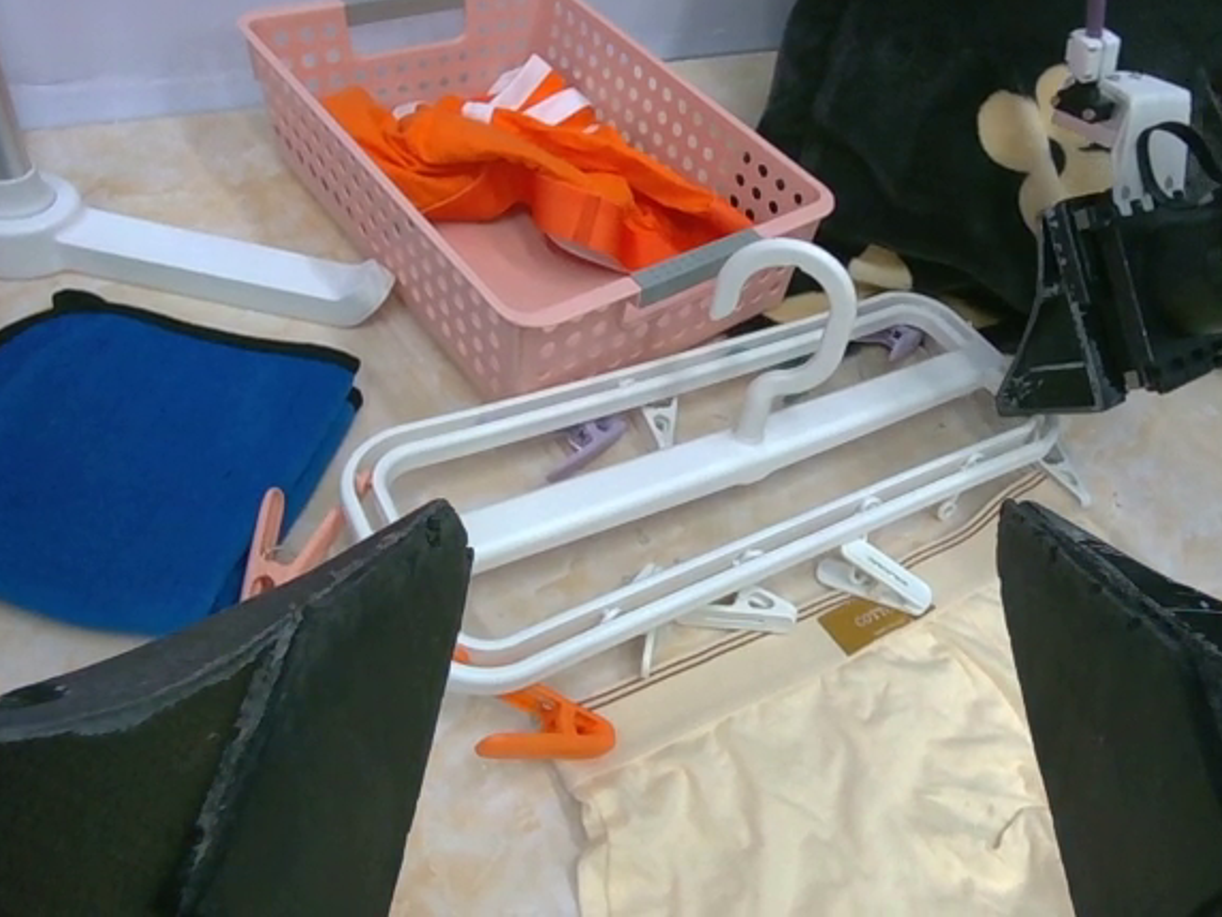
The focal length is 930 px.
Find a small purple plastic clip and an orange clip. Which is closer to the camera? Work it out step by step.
Small purple plastic clip: at (592, 437), depth ≈ 45.4 cm
Orange clip: at (573, 736), depth ≈ 35.0 cm
Comparison: 35.0 < 45.4
Closer: orange clip
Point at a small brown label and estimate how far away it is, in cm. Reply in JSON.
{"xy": [864, 618], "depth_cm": 43.0}
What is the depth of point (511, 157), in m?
0.502
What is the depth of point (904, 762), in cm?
38.6
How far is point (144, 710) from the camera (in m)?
0.070
